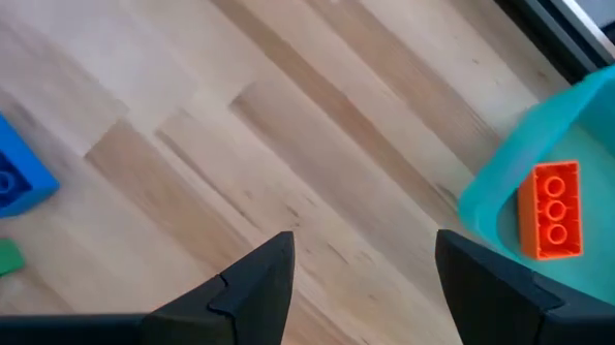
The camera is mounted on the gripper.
Q1. Give the two-axis move, ignoring depth, that centers the gripper on the teal rectangular plastic tray @ <593, 127>.
A1. The offset is 17.3 centimetres to the right and 1.1 centimetres up.

Q2. need to line the fingers up with the blue block @ <28, 184>, which way, left or right?
A2. Left, that's it.

